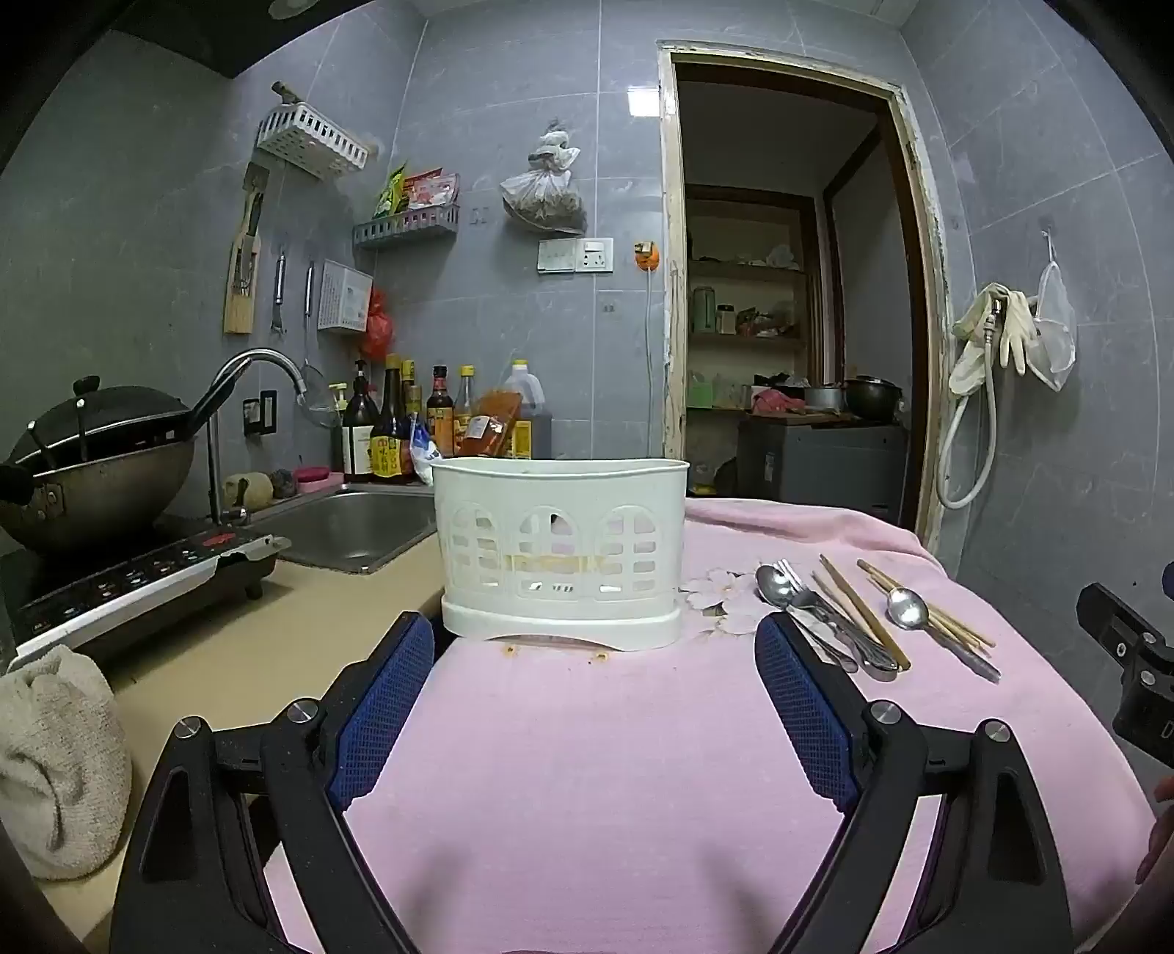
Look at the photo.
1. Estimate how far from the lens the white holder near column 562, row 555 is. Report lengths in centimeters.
29.7cm, roughly.
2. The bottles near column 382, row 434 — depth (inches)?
33.0in, roughly.
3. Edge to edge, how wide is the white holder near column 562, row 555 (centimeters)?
Around 17.5cm, I'd say.
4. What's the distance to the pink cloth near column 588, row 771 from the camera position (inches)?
7.3in or so.
